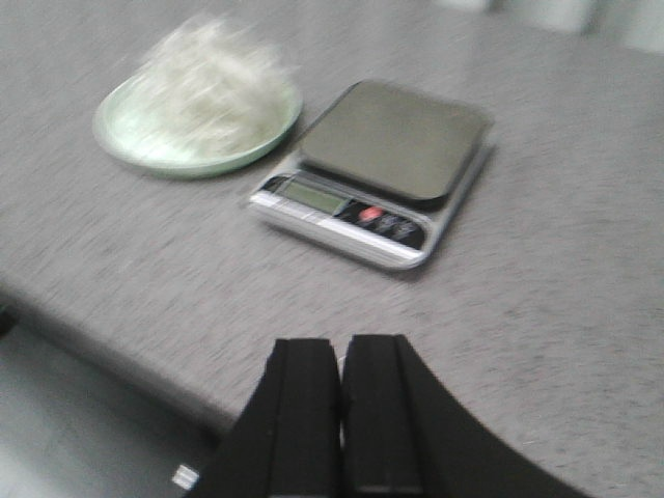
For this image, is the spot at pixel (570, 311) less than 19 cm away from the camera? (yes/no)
no
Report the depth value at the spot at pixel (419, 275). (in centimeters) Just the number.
37.6
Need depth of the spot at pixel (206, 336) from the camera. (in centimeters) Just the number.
33.5
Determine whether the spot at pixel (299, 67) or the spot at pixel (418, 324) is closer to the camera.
spot at pixel (418, 324)
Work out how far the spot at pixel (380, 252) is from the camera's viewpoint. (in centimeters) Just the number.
36.4
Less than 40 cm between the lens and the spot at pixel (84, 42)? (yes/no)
no
